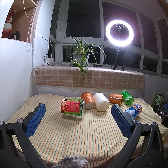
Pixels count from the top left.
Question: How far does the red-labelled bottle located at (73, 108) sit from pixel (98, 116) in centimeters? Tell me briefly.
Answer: Straight line: 14.2 cm.

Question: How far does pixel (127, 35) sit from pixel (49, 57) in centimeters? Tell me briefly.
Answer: Straight line: 85.4 cm.

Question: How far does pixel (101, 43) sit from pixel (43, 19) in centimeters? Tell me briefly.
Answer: Straight line: 96.7 cm.

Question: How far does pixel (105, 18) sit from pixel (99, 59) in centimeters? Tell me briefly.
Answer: Straight line: 80.7 cm.

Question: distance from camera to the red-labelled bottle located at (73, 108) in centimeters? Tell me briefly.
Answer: About 31.2 cm.

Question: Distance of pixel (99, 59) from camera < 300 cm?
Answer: yes

